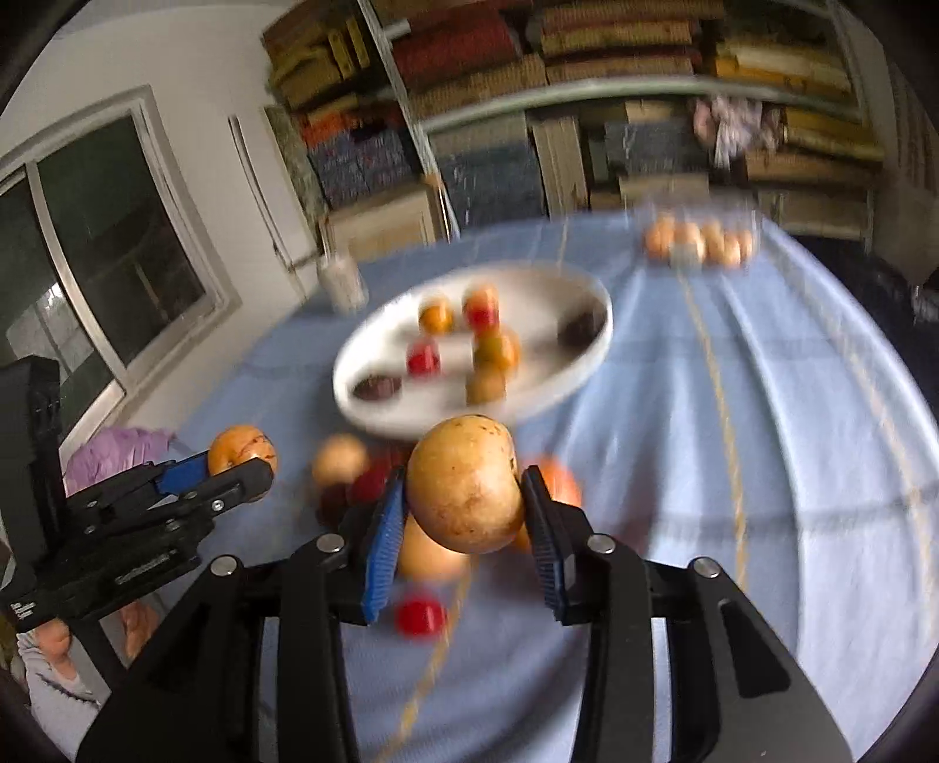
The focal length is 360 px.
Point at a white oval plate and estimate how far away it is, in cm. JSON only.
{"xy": [539, 297], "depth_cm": 36.4}
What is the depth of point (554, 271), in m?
0.356
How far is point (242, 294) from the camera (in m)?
1.256
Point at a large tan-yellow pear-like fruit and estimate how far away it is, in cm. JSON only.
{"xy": [461, 483], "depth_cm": 10.0}
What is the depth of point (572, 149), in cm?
106.7
